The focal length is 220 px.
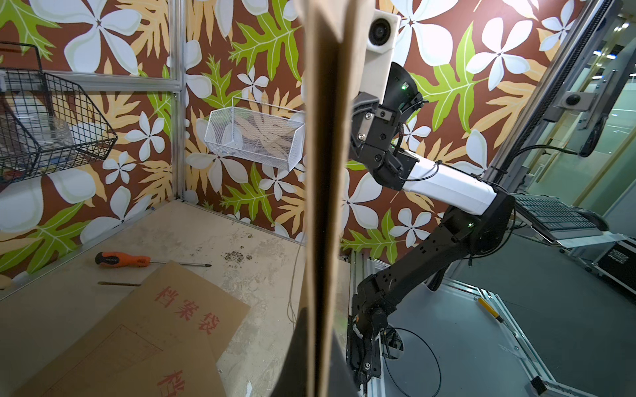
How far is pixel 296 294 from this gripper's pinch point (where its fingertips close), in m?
0.579

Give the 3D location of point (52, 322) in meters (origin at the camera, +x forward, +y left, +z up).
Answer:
(0.428, 0.508, -0.230)

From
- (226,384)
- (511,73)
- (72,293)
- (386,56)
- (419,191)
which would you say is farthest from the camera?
(511,73)

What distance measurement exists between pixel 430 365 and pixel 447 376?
4.2 centimetres

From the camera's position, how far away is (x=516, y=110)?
0.591 metres

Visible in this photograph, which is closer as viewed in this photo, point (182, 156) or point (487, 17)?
point (487, 17)

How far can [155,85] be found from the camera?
644 mm

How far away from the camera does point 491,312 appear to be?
758 mm

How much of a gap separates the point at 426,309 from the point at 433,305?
0.130ft

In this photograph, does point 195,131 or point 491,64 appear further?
point 195,131

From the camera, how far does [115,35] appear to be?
53.4 cm

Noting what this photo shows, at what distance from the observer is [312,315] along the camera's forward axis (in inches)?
2.95

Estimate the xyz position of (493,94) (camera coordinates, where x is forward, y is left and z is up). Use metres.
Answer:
(0.587, -0.470, 0.249)

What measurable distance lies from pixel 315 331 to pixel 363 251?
82.1cm

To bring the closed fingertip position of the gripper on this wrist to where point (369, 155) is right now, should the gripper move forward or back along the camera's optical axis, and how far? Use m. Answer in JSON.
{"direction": "forward", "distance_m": 0.175}

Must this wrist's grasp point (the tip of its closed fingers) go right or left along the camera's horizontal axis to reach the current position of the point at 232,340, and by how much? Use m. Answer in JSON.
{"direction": "left", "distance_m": 0.181}

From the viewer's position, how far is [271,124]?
736mm

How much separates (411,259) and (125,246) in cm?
75.1

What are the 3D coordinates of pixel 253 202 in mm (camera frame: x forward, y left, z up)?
(879, 248, -29)

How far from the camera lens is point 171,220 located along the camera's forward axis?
0.747 m

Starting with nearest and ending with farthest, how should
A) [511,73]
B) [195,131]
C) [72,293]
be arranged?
[72,293] < [511,73] < [195,131]

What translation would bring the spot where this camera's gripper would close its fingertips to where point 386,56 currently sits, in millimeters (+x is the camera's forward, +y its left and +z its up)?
(140, -74, 188)

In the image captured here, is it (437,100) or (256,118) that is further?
(256,118)

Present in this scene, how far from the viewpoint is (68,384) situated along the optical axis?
0.361 m

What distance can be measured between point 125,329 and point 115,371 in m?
0.071

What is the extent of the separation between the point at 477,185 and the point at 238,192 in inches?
30.03

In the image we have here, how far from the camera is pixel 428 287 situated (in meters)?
0.797
